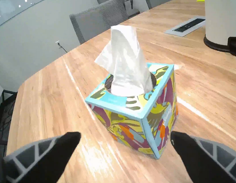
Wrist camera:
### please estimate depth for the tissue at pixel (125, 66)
Its depth is about 7.4 inches.

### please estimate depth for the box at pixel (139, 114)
Its depth is about 6.6 inches.

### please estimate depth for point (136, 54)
Its depth is about 6.9 inches.

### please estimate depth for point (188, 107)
Its depth is about 11.7 inches.

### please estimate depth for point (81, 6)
Its depth is about 92.0 inches.

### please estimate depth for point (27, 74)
Its depth is about 96.9 inches.

